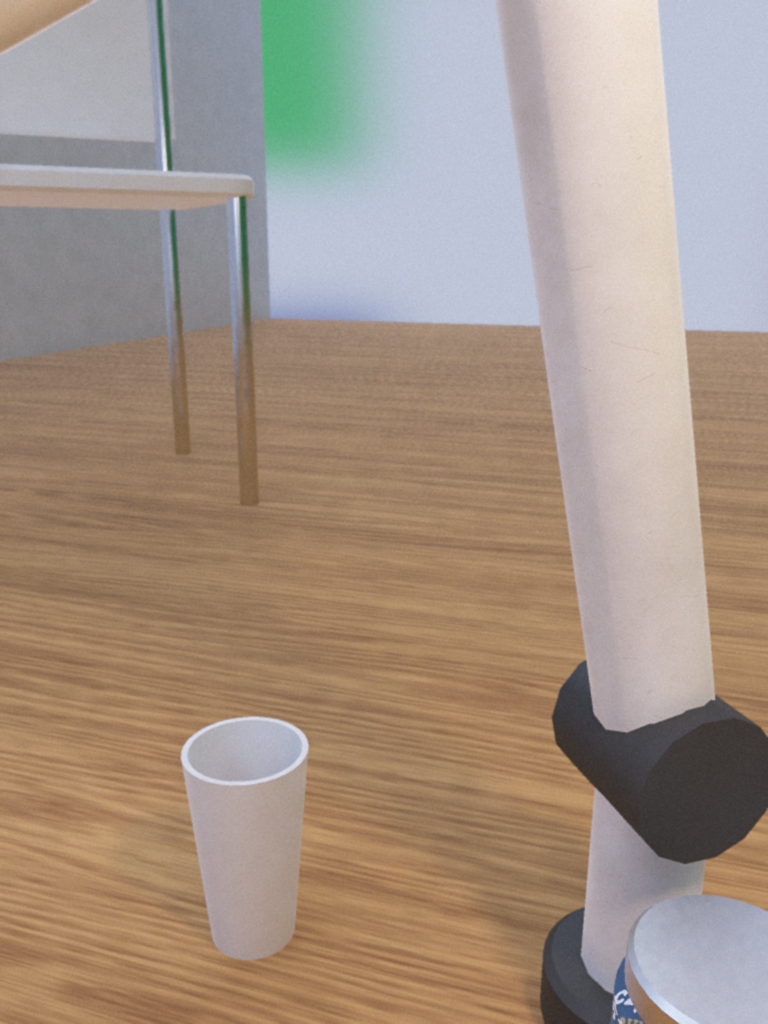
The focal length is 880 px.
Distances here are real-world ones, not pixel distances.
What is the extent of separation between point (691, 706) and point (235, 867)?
0.790 ft

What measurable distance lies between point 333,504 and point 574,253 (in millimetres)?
1027

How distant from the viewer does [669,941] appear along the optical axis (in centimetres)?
29.5

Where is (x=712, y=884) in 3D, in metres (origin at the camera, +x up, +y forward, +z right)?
(-0.222, 0.525, 0.196)

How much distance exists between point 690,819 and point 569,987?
114mm

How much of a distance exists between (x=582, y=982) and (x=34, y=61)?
1.477m

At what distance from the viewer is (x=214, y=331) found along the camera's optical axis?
4.144 m

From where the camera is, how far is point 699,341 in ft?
12.298

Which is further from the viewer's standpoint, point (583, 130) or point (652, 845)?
point (652, 845)

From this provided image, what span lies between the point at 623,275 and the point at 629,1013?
24.4cm

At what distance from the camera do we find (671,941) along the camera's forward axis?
0.966 ft

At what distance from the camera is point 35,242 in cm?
311.0

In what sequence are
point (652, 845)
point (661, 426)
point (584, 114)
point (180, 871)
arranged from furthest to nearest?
point (180, 871) → point (652, 845) → point (661, 426) → point (584, 114)

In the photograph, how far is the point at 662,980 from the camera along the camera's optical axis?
0.914 feet

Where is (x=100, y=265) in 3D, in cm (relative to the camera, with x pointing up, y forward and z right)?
(97.2, 347.0, -111.7)

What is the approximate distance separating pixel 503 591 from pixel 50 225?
2.806 metres

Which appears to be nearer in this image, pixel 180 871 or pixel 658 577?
pixel 658 577

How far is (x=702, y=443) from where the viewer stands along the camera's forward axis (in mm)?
1741

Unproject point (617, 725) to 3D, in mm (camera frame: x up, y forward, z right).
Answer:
(-89, 367, 97)

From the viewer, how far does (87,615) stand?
0.910m

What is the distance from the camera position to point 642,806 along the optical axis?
1.142 ft

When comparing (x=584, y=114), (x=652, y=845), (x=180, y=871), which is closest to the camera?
(x=584, y=114)

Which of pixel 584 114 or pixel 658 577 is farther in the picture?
pixel 658 577
